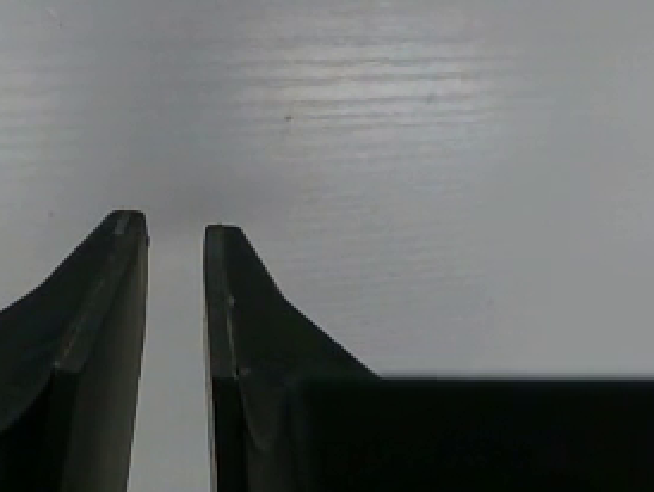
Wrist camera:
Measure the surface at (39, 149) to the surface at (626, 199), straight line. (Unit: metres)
0.169 m

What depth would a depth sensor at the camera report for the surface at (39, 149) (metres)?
0.209 m

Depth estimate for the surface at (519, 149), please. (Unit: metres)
0.259 m

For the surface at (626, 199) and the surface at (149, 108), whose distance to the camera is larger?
the surface at (626, 199)

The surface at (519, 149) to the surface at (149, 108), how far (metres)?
0.103 m

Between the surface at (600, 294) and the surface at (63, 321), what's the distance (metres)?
0.233 m

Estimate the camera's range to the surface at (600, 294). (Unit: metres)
0.303 m

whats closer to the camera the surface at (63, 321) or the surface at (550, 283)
the surface at (63, 321)

